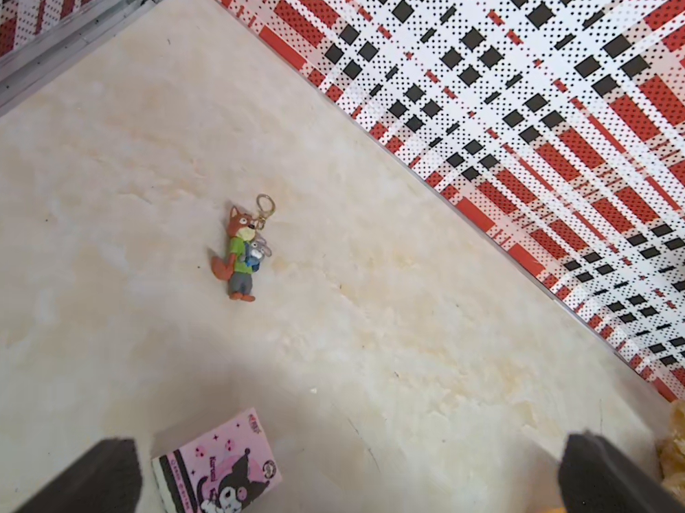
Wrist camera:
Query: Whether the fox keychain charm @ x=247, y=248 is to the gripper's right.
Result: nope
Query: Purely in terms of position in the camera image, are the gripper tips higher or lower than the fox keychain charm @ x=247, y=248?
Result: lower
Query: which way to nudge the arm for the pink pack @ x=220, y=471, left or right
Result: left
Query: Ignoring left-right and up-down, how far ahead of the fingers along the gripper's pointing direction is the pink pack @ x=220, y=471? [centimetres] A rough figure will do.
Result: 14 centimetres
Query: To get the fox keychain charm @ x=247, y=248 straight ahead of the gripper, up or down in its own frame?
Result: down
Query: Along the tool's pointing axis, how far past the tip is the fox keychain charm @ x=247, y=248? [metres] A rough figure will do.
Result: 0.29 metres
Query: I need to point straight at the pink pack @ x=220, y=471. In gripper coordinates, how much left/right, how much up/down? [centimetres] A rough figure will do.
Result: 9 centimetres left, 21 centimetres down
